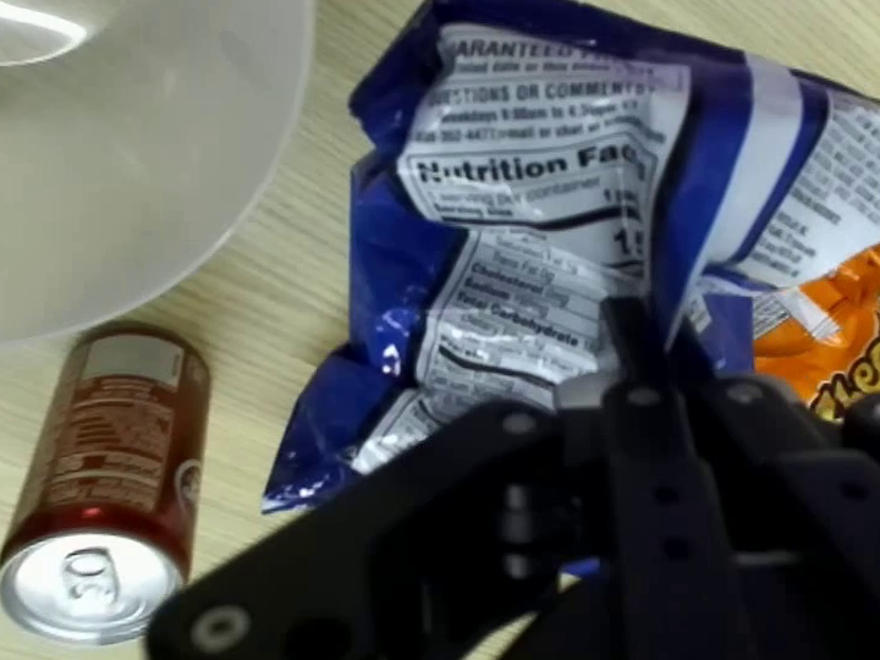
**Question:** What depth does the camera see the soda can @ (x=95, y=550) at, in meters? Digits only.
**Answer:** 0.269

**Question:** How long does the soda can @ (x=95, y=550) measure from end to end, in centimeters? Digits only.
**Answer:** 11.0

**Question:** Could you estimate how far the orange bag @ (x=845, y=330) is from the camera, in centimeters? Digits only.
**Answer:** 34.8

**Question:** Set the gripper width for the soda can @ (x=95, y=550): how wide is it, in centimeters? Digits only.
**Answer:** 5.5

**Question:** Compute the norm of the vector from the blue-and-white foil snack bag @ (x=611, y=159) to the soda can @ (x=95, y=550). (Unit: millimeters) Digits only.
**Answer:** 211

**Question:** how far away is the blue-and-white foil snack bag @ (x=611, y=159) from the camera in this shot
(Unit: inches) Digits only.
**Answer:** 5.8

